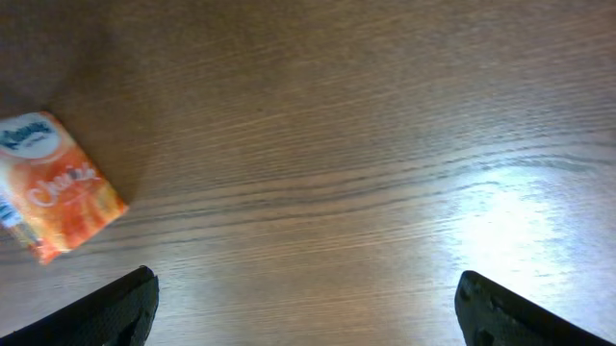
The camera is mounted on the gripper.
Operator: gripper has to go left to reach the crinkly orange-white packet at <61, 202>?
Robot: Yes.
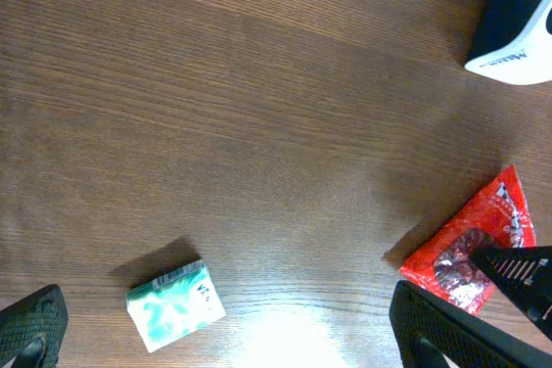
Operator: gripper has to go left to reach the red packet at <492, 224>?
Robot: No.
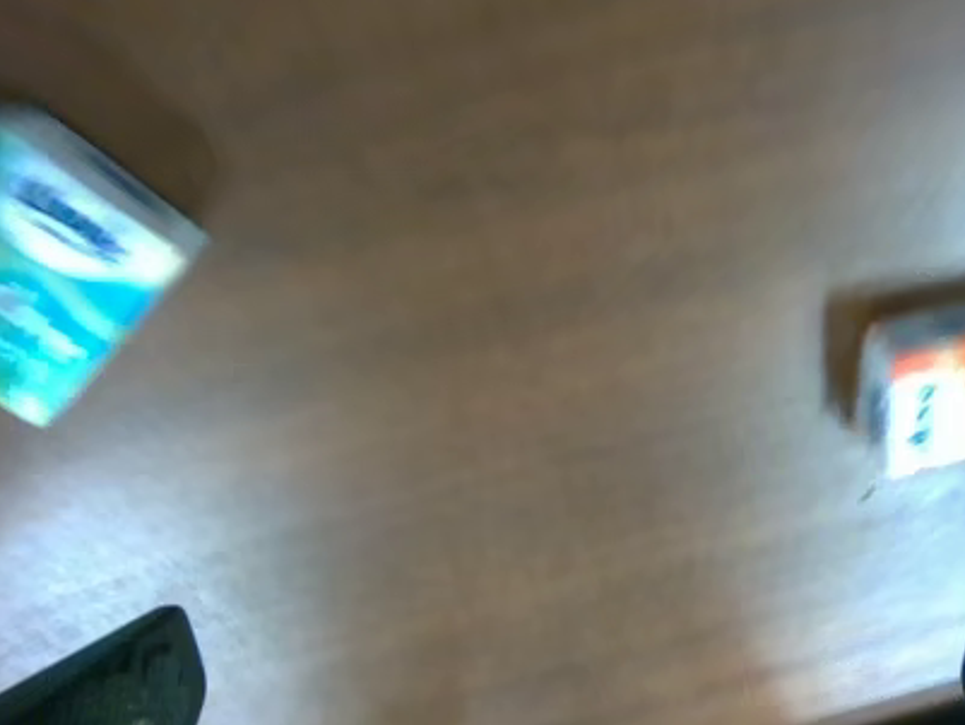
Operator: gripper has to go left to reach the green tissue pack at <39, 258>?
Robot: Yes.
